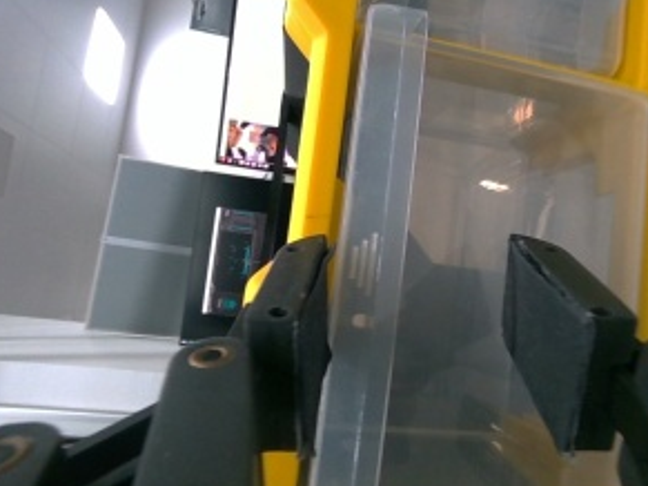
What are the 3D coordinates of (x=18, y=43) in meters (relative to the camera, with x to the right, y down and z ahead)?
(-1.515, -0.997, 2.569)

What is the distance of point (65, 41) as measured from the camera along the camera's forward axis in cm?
292.1

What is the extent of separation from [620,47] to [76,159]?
3.34m

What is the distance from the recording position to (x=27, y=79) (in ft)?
8.63

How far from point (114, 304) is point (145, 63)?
8.279 feet

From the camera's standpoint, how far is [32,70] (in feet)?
8.75

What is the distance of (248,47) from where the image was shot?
63.78 inches

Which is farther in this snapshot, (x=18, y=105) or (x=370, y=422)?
(x=18, y=105)

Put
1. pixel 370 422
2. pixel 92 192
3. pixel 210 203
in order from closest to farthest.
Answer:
pixel 370 422 → pixel 210 203 → pixel 92 192

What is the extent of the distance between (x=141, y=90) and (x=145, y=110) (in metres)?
0.15

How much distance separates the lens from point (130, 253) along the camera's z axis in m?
1.76

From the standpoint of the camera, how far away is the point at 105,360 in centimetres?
133.6

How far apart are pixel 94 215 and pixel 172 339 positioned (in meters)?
1.89

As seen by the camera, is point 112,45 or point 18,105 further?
point 112,45

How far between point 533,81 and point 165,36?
4.05 m

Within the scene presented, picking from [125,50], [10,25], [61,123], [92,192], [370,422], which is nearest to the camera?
[370,422]

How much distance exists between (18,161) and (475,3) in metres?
2.94

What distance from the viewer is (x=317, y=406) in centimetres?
8.3

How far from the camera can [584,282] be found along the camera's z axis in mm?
81

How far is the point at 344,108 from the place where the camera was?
0.375ft

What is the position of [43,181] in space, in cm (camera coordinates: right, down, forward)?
(-151.4, -33.2, 277.6)

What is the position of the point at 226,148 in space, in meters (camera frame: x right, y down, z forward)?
(-0.310, -0.305, 1.598)

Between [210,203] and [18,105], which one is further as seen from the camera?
[18,105]
